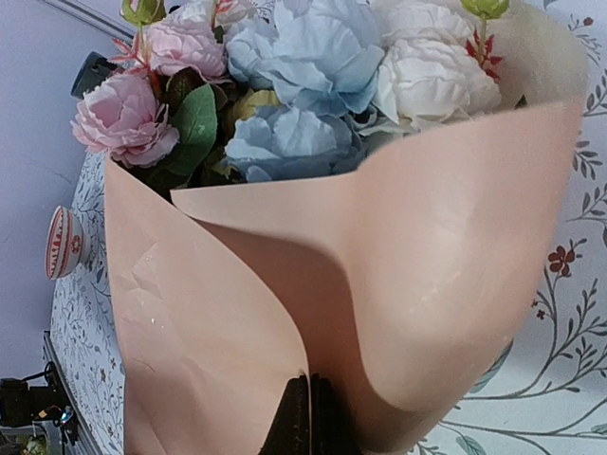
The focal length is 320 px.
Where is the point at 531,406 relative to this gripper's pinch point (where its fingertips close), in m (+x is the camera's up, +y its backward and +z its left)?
(-0.028, -0.011, -0.100)

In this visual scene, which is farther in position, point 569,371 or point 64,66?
point 64,66

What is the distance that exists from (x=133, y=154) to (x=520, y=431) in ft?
0.735

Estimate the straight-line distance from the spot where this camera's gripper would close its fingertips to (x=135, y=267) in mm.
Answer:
112

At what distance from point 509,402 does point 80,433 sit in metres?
0.610

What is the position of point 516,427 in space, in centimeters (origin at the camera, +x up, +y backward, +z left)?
(-9.2, -10.5, -9.6)

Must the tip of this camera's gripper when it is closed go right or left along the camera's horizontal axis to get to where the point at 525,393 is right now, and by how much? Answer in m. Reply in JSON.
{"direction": "right", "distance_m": 0.097}

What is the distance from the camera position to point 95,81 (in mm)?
442

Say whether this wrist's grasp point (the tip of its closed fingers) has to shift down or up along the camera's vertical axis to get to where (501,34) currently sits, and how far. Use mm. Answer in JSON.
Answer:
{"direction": "up", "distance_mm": 146}

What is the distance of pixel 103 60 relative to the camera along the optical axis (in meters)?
0.430

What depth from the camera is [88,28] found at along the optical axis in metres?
0.525

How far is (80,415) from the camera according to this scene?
1.252ft

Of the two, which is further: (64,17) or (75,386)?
(64,17)

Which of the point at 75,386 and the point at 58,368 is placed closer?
the point at 75,386

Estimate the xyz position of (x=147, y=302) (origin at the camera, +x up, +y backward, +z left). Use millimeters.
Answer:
(-40, -153, 83)

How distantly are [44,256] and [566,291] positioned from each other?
0.845 metres

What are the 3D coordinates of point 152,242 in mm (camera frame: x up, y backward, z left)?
(-8, -145, 74)

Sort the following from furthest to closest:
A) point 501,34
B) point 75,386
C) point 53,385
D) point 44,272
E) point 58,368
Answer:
point 44,272
point 58,368
point 53,385
point 75,386
point 501,34

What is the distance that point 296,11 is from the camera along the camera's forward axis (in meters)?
0.114

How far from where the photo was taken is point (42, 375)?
0.489m

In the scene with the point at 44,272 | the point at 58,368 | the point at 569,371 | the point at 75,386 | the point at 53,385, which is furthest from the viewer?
the point at 44,272

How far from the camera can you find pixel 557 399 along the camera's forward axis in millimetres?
98

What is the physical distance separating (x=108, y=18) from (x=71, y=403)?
79.6cm

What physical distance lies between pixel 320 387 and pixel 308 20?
0.126 metres

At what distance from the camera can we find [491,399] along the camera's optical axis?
116mm

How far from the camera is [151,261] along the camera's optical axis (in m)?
0.148

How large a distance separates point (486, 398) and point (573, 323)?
52 millimetres
